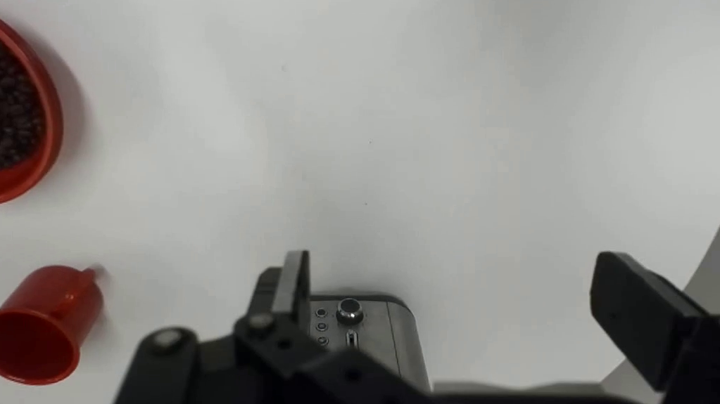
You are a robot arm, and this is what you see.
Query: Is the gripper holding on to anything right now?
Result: No, there is nothing held between its open jaws.
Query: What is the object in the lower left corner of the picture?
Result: It is a red mug lying on its side.
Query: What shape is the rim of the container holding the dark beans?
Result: Round
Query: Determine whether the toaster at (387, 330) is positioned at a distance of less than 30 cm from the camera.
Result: no
